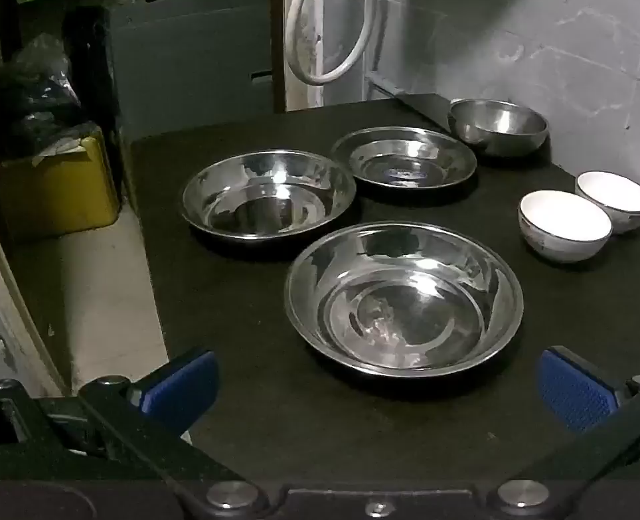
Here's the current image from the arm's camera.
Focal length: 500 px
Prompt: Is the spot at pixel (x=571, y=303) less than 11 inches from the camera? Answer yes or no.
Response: no

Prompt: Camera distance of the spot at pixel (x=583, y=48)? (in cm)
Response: 48.1 centimeters.

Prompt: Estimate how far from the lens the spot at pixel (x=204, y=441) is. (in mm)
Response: Roughly 282 millimeters.

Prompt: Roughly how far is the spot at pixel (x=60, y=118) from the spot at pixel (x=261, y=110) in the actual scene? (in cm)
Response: Close to 80.1 centimeters.

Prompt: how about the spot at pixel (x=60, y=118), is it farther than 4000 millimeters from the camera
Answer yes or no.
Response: no

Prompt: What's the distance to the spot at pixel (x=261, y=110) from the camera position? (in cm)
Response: I'd say 136.7 centimeters.

